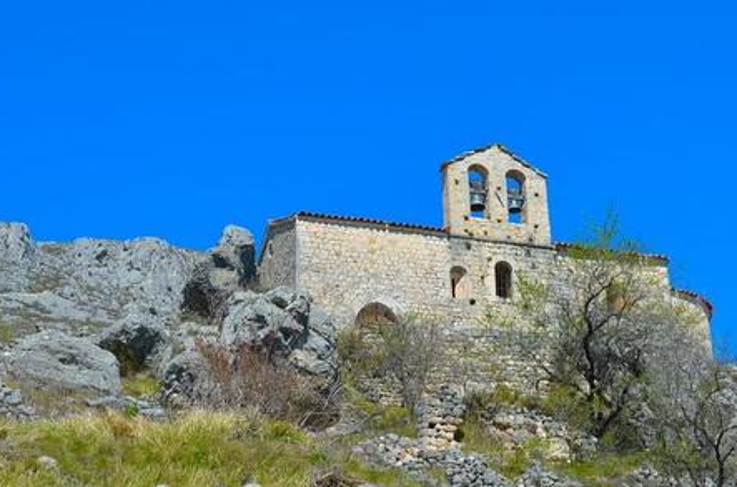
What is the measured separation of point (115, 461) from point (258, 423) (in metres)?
2.26

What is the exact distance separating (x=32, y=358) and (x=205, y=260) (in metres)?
15.1

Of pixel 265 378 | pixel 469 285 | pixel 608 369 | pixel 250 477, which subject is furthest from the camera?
pixel 469 285

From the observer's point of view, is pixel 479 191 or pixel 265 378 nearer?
pixel 265 378

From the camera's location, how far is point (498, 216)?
127 ft

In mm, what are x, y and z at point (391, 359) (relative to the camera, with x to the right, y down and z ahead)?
(562, 2773, 31433)

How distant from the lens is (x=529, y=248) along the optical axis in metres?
38.1

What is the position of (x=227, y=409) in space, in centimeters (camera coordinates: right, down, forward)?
(-192, 227, 1828)

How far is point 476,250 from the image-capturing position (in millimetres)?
37786

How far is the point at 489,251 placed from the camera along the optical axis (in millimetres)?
37846

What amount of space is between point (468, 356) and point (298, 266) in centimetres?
537

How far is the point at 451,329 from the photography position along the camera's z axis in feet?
116

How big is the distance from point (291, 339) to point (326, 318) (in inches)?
96.3

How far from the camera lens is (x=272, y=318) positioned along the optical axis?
27.5m

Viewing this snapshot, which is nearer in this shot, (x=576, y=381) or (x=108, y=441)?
(x=108, y=441)

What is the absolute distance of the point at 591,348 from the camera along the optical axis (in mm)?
31929

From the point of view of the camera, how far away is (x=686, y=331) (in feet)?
107

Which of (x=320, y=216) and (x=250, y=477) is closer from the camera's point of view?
(x=250, y=477)

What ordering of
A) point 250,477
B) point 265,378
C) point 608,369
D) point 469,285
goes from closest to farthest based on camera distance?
point 250,477 → point 265,378 → point 608,369 → point 469,285

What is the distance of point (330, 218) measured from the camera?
36.6 metres

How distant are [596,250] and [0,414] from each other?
19726 mm

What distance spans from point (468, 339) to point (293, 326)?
781cm

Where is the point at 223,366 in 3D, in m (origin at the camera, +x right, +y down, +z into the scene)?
(-2.63, 2.25, 24.45)
